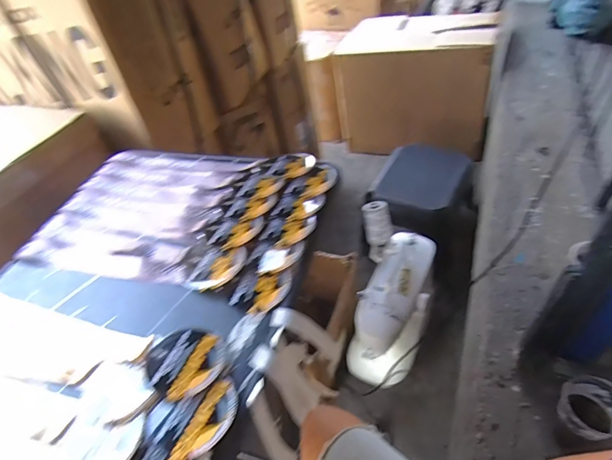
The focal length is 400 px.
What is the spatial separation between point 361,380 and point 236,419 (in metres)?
0.733

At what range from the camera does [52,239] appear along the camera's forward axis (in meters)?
0.536

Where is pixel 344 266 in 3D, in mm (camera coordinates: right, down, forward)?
(106, 100, 1091)

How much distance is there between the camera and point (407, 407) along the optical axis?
98.0 centimetres

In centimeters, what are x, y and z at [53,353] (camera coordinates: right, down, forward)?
(-26.4, 12.9, 41.4)

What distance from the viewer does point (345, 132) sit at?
1806 mm

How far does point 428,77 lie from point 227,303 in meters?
1.314

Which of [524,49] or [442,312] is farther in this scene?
[524,49]

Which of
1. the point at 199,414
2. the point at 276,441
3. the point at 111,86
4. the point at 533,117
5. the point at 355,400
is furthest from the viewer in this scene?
the point at 533,117

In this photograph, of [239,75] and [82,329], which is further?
[239,75]

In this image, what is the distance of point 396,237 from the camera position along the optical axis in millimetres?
1039

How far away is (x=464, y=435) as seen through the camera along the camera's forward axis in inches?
24.71

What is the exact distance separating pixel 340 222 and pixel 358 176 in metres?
0.238

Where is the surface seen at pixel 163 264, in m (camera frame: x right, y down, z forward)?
(-0.170, 0.041, 0.472)

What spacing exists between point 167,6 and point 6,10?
267mm

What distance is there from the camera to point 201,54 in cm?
90.6

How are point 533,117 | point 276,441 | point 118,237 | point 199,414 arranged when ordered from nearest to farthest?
point 199,414
point 276,441
point 118,237
point 533,117

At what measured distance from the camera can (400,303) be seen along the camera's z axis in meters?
0.905

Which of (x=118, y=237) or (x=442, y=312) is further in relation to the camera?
(x=442, y=312)

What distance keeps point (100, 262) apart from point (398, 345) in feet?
2.432

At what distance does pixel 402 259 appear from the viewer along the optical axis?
96.0cm

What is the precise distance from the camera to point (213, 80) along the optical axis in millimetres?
955

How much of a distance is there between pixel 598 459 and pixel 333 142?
5.201 ft
